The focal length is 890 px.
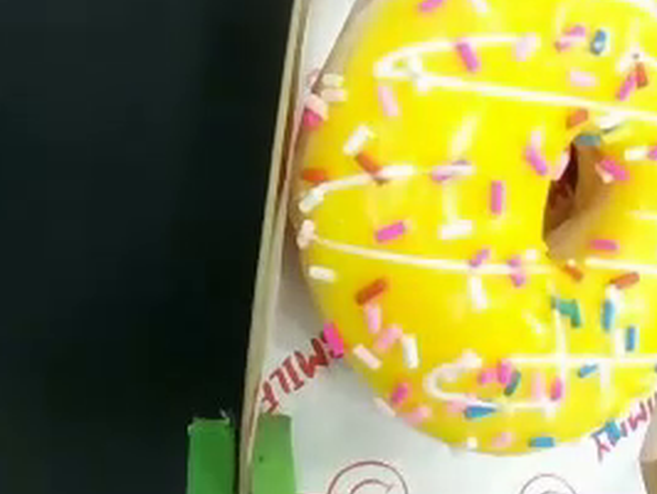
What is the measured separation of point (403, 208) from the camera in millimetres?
129

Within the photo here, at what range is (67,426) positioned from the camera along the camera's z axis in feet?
0.588

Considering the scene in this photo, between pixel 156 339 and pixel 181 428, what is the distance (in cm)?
2.1

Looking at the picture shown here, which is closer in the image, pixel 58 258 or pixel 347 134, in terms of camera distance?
pixel 347 134

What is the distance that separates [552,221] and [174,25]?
3.11 inches

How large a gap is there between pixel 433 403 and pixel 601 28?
0.064 metres

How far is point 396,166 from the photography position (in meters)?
0.129

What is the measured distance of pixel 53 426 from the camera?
178 millimetres

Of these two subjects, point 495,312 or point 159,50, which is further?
point 159,50

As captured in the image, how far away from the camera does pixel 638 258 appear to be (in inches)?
5.65

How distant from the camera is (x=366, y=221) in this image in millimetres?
130

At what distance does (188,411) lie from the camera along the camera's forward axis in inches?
7.30

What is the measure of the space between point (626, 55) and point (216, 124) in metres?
0.079

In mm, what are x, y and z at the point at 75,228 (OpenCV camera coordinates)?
(-49, -3, 170)

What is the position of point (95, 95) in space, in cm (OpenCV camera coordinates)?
(-4.4, -2.9, 16.4)

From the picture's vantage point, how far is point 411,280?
0.131 m

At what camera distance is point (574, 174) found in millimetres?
152

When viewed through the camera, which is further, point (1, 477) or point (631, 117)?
point (1, 477)

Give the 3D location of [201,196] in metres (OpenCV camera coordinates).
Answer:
(-0.025, -0.010, 0.175)
